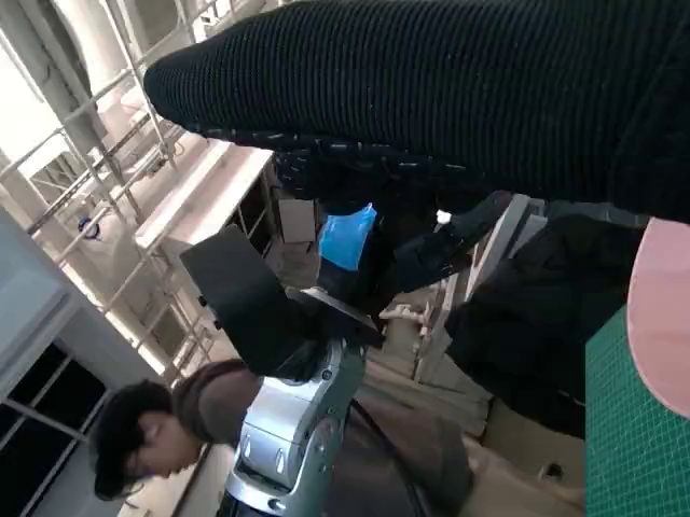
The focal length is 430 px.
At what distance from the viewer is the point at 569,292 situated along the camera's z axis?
1.139 meters

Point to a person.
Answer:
(141, 436)

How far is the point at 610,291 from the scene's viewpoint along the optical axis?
1120 mm

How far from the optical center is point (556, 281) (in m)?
1.165
